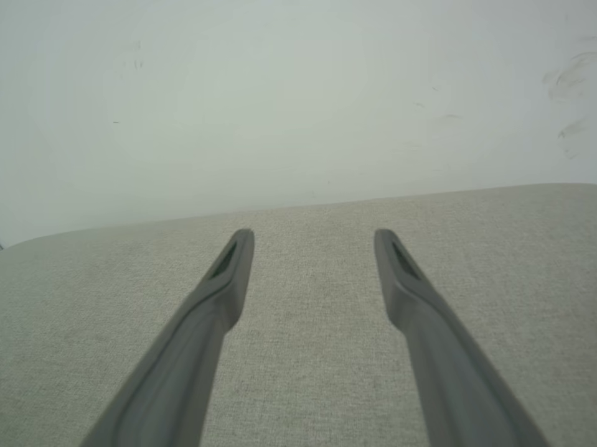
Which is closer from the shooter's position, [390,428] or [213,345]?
[213,345]

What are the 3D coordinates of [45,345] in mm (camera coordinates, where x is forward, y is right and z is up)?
(308, -257, -124)

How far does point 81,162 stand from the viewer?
2.298 feet

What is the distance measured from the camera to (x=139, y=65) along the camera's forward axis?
0.56 m

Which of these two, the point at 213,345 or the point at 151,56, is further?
the point at 151,56

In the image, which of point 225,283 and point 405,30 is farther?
point 405,30

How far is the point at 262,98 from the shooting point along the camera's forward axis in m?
0.56

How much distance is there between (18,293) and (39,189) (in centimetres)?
48.5

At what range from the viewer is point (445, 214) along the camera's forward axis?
1.226ft

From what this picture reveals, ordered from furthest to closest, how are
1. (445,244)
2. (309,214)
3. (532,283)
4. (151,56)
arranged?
(151,56) > (309,214) > (445,244) > (532,283)

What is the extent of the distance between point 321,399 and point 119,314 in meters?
0.24

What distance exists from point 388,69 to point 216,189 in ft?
1.36

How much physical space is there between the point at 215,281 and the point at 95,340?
295 millimetres

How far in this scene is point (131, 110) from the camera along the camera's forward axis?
0.61m

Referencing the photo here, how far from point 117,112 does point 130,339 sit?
1.692ft

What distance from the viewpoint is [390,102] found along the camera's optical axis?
1.709 ft

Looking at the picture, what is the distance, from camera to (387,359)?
22.2 cm

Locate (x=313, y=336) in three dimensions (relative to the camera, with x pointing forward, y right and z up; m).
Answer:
(0.251, 0.012, -0.093)

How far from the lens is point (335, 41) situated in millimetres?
489

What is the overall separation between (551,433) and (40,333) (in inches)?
17.78

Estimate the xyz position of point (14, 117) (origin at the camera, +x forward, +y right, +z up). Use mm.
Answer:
(671, -634, 238)

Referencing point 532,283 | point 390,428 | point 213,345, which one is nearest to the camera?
point 213,345

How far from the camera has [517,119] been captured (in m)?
0.50
